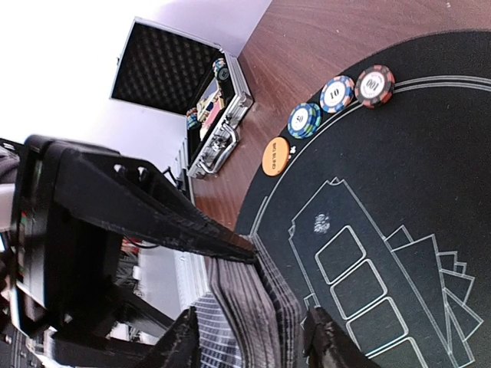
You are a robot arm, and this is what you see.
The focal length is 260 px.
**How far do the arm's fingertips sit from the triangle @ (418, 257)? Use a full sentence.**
From the end effector fingertips to the triangle @ (418, 257) it is 0.128 m.

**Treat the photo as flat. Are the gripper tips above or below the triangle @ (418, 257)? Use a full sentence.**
The gripper tips appear below the triangle @ (418, 257) in the photo.

